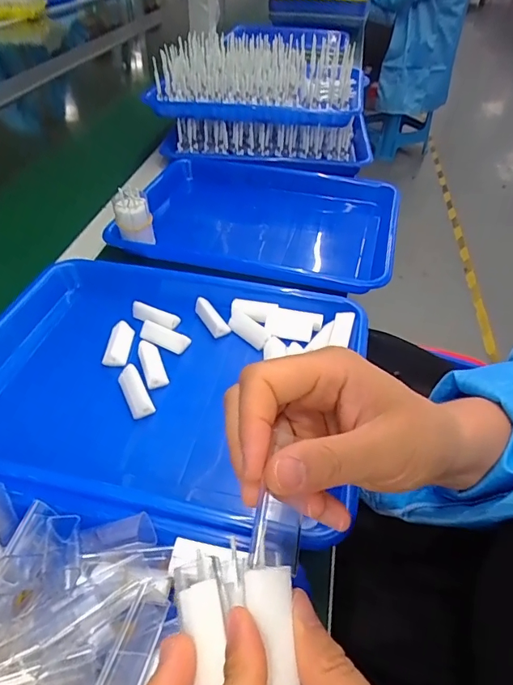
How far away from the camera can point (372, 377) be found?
8.13 inches

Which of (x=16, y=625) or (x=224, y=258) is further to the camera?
(x=224, y=258)

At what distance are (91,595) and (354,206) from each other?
1.859 feet

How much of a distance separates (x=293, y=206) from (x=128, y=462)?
0.472 metres

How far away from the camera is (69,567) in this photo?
0.867ft

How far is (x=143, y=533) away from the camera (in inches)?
10.65

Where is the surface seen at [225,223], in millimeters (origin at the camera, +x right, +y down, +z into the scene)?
(-49, -187, 713)

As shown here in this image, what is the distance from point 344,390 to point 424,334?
195.6 centimetres

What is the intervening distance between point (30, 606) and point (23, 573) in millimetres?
19

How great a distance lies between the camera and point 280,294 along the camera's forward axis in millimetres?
459

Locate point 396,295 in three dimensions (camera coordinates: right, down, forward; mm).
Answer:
(587, -196, 1897)

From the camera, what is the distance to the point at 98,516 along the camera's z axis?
11.06 inches

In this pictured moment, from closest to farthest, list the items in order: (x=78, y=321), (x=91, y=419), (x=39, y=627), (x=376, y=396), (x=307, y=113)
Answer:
(x=376, y=396), (x=39, y=627), (x=91, y=419), (x=78, y=321), (x=307, y=113)

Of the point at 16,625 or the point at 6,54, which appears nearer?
the point at 16,625

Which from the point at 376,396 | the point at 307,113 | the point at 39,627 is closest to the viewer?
the point at 376,396

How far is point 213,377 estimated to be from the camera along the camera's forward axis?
1.338ft

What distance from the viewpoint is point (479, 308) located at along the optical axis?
167.5 cm

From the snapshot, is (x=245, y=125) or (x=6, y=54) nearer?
(x=245, y=125)

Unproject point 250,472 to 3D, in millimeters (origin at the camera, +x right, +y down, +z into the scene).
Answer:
(-2, 53, 184)

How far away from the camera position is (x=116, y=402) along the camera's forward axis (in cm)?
38.5

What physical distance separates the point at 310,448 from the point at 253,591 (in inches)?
2.16

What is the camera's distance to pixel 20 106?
2.372 metres

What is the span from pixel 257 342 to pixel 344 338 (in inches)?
3.26
